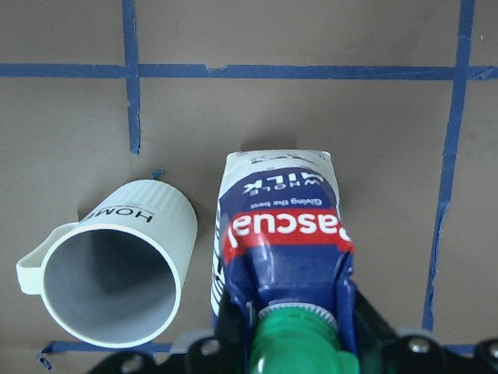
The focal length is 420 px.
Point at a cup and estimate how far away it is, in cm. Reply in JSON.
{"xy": [107, 273], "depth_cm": 31.6}
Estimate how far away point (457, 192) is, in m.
0.336
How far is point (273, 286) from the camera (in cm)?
14.4
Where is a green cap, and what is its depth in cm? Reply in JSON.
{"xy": [293, 342], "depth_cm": 13.1}
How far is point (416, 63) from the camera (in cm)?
31.1
